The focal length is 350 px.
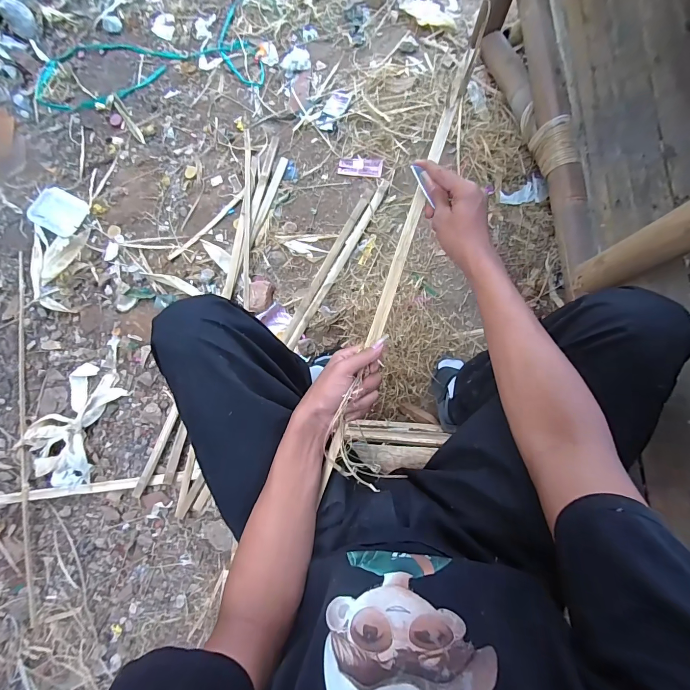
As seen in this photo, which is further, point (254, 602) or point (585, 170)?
point (585, 170)

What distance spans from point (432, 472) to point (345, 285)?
587 mm

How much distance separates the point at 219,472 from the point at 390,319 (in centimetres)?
58.2

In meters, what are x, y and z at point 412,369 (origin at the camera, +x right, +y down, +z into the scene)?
(0.169, 0.061, 0.865)

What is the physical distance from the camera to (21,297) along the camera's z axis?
3.288 ft

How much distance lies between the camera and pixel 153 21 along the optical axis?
107.9 centimetres

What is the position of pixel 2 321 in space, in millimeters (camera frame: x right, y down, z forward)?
(-986, -68, 992)

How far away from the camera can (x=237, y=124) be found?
3.356 feet

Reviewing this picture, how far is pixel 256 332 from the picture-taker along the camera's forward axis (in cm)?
42.0

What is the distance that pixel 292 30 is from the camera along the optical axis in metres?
1.043

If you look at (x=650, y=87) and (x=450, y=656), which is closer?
(x=450, y=656)

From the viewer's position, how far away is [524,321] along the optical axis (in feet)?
1.173

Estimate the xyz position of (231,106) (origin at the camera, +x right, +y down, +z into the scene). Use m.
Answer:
(-0.340, -0.713, 1.033)

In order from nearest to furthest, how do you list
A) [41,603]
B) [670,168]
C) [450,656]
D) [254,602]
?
[450,656] → [254,602] → [670,168] → [41,603]

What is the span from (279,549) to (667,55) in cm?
107.0

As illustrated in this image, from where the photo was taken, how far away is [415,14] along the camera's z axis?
3.329 feet

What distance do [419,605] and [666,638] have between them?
0.549 ft

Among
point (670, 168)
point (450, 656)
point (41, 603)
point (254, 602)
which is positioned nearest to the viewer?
point (450, 656)

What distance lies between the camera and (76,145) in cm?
104.8

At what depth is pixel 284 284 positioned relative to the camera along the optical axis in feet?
3.144

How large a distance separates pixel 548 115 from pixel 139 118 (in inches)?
43.67

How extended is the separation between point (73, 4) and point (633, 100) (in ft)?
5.254
